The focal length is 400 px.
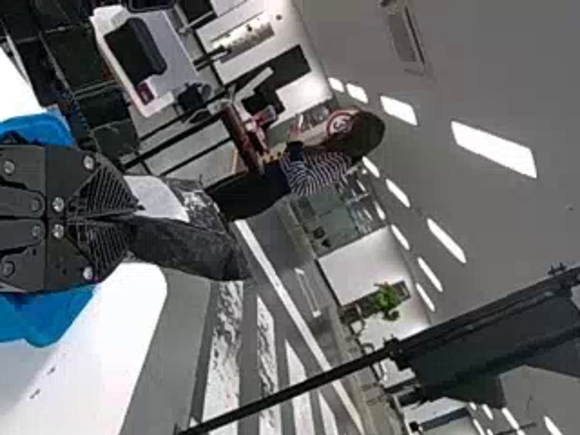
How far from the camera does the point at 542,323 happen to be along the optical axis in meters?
1.711

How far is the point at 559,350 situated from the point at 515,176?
220.7 centimetres

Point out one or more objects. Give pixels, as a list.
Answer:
- black packet [187,245]

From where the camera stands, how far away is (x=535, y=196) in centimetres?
342.0

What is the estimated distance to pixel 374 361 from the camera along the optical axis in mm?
1796

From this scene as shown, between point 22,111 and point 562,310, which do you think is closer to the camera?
point 22,111

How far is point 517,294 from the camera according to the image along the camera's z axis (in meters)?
1.791

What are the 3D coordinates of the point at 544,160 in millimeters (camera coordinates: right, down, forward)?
(1893, -428, 3072)

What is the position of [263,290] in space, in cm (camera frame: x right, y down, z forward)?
(-32.4, 87.6, 469.9)

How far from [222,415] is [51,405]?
63.19 inches

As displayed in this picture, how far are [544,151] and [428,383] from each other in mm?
2179

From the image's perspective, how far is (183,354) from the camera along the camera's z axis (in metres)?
2.355

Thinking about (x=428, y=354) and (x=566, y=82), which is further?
(x=566, y=82)

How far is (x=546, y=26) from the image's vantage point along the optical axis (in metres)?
2.448

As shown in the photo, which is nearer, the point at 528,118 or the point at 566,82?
the point at 566,82

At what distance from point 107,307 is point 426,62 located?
420.9 centimetres

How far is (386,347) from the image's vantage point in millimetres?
1789

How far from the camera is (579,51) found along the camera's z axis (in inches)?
90.43
